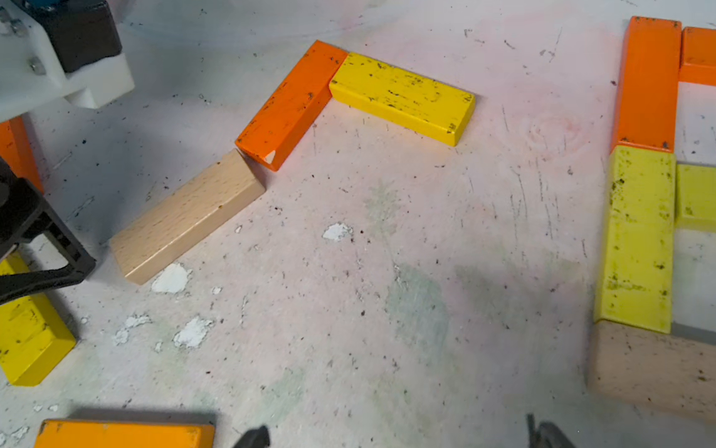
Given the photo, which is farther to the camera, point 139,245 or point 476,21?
point 476,21

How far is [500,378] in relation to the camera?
202mm

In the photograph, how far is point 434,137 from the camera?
25.4cm

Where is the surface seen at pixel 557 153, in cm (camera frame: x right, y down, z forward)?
(11.7, -3.9, 23.7)

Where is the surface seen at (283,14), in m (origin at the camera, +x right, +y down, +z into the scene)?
(-0.057, -0.154, 0.329)

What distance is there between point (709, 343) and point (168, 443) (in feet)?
0.85

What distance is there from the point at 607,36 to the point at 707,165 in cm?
9.9

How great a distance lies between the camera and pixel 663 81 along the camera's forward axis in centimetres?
22.3

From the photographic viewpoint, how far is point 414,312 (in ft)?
0.73

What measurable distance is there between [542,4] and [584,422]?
0.24 meters

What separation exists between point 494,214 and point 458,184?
2.7 centimetres

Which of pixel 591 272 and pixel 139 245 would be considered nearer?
pixel 591 272

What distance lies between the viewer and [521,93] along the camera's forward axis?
0.26 m

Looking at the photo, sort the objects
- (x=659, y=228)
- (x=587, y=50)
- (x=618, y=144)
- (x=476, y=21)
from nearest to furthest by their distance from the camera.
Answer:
(x=659, y=228) < (x=618, y=144) < (x=587, y=50) < (x=476, y=21)

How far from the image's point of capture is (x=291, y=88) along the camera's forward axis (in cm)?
27.9

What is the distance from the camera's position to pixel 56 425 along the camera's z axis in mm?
230

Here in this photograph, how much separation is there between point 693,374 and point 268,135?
24.7 cm

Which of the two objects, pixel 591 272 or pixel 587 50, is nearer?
pixel 591 272

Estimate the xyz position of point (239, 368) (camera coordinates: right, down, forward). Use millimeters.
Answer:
(-61, 71, 234)

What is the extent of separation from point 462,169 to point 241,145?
0.14 metres

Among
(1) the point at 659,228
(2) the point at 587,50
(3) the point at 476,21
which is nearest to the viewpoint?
(1) the point at 659,228

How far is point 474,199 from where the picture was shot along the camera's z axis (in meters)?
0.24

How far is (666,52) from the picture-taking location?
229 mm
